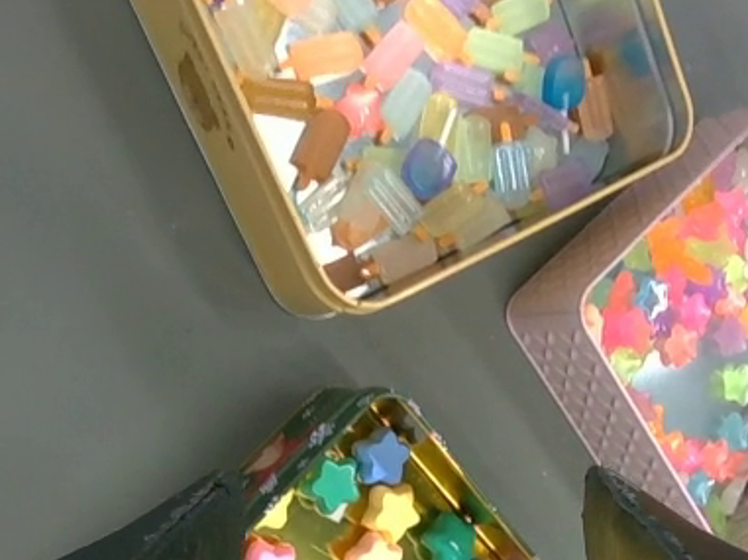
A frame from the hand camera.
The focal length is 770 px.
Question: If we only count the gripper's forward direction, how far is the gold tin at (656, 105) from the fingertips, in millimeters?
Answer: 225 millimeters

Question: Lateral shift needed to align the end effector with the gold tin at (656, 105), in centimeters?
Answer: Right by 10.4 centimeters

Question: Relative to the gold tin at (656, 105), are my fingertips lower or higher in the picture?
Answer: Lower

